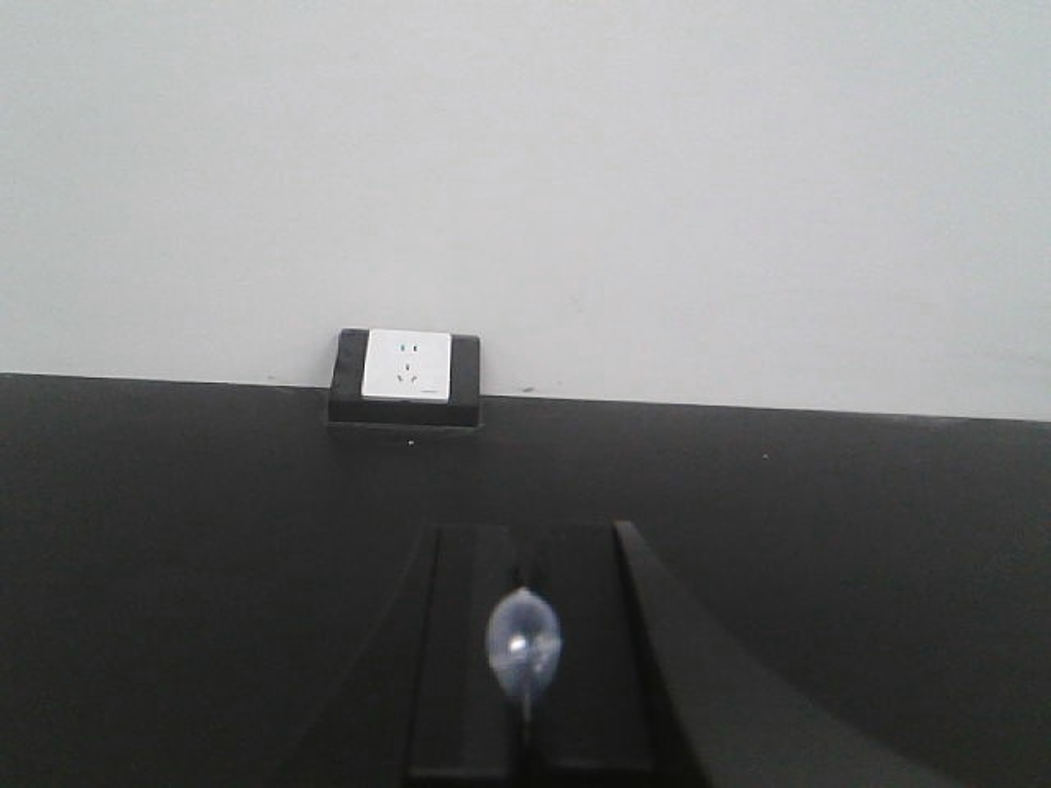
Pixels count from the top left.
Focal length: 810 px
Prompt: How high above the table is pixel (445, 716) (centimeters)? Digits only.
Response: 26.5

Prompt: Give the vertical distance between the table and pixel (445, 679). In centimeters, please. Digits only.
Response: 26.5

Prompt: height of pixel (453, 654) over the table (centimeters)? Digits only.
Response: 26.5

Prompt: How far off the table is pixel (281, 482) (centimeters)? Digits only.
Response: 0.0

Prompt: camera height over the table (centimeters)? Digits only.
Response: 32.5

